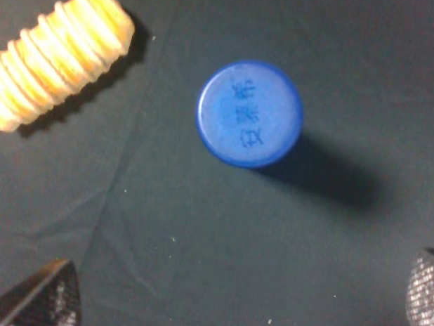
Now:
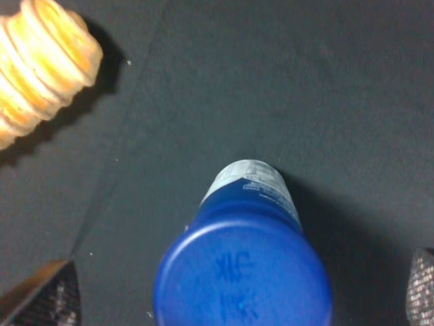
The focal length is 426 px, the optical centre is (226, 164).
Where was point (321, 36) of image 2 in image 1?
[301, 12]
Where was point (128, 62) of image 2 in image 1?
[153, 37]
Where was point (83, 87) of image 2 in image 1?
[119, 56]
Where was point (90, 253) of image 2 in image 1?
[125, 190]
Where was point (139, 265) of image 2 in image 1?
[164, 197]
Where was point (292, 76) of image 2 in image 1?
[280, 43]
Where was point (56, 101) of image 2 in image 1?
[100, 65]
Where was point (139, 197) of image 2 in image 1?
[163, 142]
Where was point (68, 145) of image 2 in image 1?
[107, 103]
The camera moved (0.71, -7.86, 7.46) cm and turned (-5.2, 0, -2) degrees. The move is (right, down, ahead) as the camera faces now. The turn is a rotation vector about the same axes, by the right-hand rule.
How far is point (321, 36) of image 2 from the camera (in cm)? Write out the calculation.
Match in image 1: (301, 12)
Lens distortion: small
Without the rotation = (301, 12) rotated by (5.2, 0, 2) degrees = (310, -30)
Parallax in y = -30 - 36 = -66 px
Pixels from centre = -30 - 164 = -194 px
Depth = (focal length * move down - pixels from centre * move ahead) / parallax = (426 * (-7.86) - (-194) * 7.46) / (-66) = (-3348.36 - (-1447.24)) / (-66) = -1901.12 / (-66) = 28.8 cm
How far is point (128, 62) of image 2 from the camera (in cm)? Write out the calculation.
Match in image 1: (153, 37)
Lens distortion: small
Without the rotation = (153, 37) rotated by (5.2, 0, 2) degrees = (156, -9)
Parallax in y = -9 - 62 = -71 px
Pixels from centre = -9 - 164 = -173 px
Depth = (focal length * move down - pixels from centre * move ahead) / parallax = (426 * (-7.86) - (-173) * 7.46) / (-71) = (-3348.36 - (-1290.58)) / (-71) = -2057.78 / (-71) = 29.0 cm
